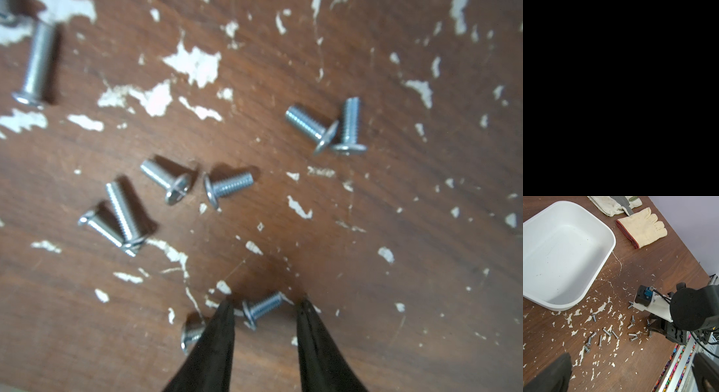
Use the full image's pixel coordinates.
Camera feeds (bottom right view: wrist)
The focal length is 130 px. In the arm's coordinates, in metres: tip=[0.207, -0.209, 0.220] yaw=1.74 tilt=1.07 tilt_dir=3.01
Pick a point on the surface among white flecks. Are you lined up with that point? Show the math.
Surface among white flecks: at (599, 311)
Spot straight below the gripper: (582, 363)
Error right in the image ≈ 0.020 m
Error up in the image ≈ 0.105 m
Image right, in the arm's axes = (cos(yaw), sin(yaw)) = (cos(1.74), sin(1.74)) = (-0.168, 0.986)
Image up, in the arm's axes = (-sin(yaw), cos(yaw)) = (-0.986, -0.168)
Move = error right × image right + error up × image up = 0.020 × (-0.168, 0.986) + 0.105 × (-0.986, -0.168) = (-0.107, 0.002) m
Target = tip + move = (0.207, -0.209) + (-0.107, 0.002) = (0.100, -0.207) m
Length of the move = √((-0.107)² + 0.002²) = 0.107 m
Lined up (within 0.02 m)? 0.107 ≥ 0.02, so no
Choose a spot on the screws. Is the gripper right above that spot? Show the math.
Screws: at (606, 331)
Spot straight below the gripper: (582, 363)
Error right in the image ≈ 0.043 m
Error up in the image ≈ 0.061 m
Image right, in the arm's axes = (cos(yaw), sin(yaw)) = (cos(1.74), sin(1.74)) = (-0.168, 0.986)
Image up, in the arm's axes = (-sin(yaw), cos(yaw)) = (-0.986, -0.168)
Move = error right × image right + error up × image up = 0.043 × (-0.168, 0.986) + 0.061 × (-0.986, -0.168) = (-0.067, 0.032) m
Target = tip + move = (0.207, -0.209) + (-0.067, 0.032) = (0.140, -0.177) m
Length of the move = √((-0.067)² + 0.032²) = 0.074 m
Lined up (within 0.02 m)? 0.074 ≥ 0.02, so no
